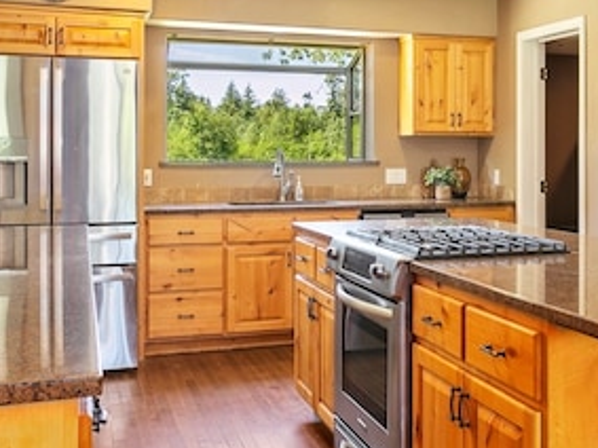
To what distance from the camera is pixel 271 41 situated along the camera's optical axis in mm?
6143

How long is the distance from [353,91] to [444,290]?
415 centimetres

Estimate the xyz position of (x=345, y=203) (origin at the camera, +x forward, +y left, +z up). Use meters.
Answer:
(5.68, -0.31, 0.13)

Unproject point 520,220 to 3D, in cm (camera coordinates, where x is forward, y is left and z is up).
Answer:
(576, -151, 2)

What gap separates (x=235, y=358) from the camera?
533 centimetres

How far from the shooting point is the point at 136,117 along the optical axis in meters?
5.10

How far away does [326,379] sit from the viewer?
356cm

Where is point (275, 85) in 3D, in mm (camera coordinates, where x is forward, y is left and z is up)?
(6202, 157, 988)

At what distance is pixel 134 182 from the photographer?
512cm

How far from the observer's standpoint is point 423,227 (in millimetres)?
3376

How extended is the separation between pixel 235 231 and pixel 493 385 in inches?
137

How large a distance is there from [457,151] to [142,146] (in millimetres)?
2330

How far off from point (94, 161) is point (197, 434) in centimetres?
185

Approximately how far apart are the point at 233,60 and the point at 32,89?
60.9 inches

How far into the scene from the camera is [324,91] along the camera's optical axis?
20.6 ft

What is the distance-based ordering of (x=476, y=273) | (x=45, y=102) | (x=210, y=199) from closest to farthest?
(x=476, y=273) < (x=45, y=102) < (x=210, y=199)

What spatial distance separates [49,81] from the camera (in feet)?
16.4

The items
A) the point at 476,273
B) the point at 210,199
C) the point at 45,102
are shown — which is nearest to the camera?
the point at 476,273

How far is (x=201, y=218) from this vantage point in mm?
5353

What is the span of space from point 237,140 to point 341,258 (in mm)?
3121

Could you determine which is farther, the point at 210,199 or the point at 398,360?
the point at 210,199

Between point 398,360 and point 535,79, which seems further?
point 535,79
